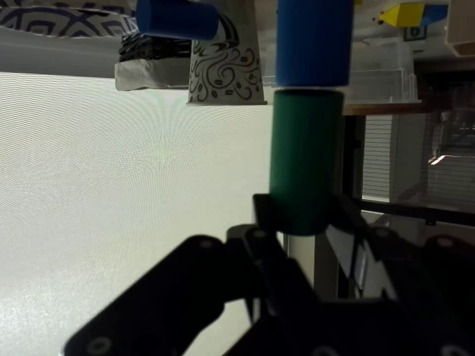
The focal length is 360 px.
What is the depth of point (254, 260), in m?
0.106
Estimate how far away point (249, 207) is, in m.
1.101
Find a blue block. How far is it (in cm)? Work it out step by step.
Pixel: (315, 45)
Edge pixels: (276, 43), (351, 43)
Size in pixels = 351 - 276 = 75 px
Actual size ≈ 2.8 cm
Distance = focal length · actual size / size in pixels = 360 · 2.8 / 75 = 13.4 cm
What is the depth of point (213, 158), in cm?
95.1
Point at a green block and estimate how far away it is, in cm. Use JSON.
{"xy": [304, 158], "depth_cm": 14.3}
